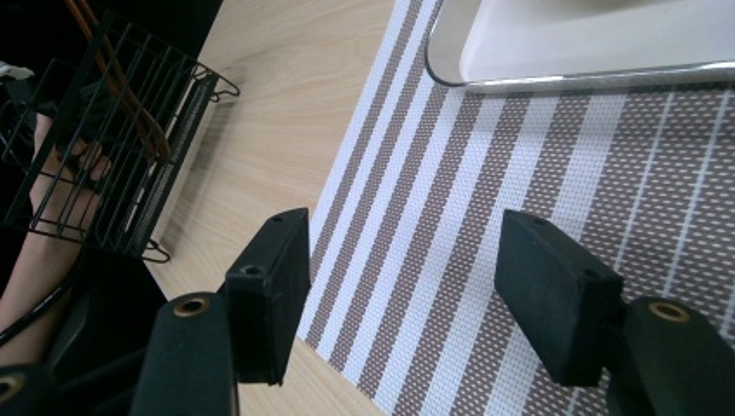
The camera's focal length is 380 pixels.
(1) please estimate depth for pixel (449, 295)
Measure in centimetres. Tell me briefly.
Solution: That's 14.8 cm.
(2) Does pixel (468, 314) lie beyond 8.9 cm of the camera? Answer yes or no.
Solution: Yes
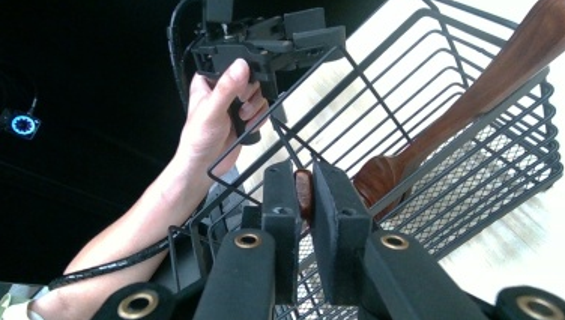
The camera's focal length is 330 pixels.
(3) please estimate depth for pixel (242, 50)
Measure in centimetres. Tell me briefly.
Solution: That's 24.7 cm.
(4) Does pixel (504, 57) lie beyond 27 cm of the camera? Answer yes or no.
Solution: No
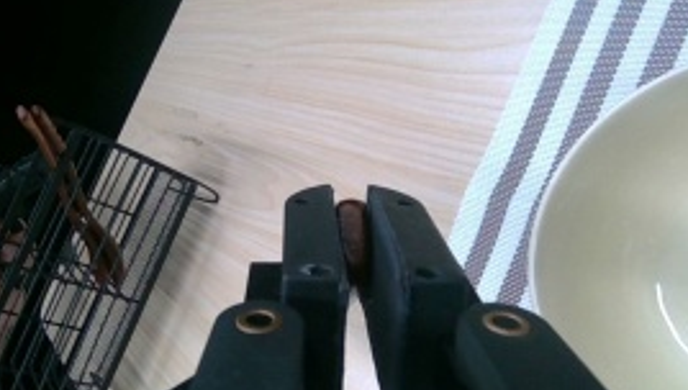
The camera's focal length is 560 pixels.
(5) please estimate depth for pixel (509, 237)
Measure in centimetres. Tell me briefly.
Solution: That's 27.5 cm.
(6) Does pixel (175, 83) lie beyond 100 cm of the camera? Answer yes or no.
Solution: No
